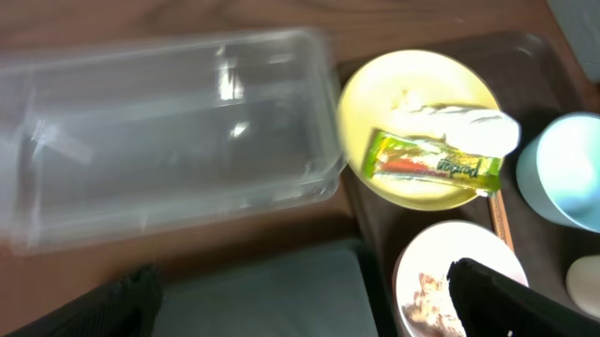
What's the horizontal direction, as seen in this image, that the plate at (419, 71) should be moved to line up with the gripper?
left
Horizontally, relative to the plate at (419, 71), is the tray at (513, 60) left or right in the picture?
right
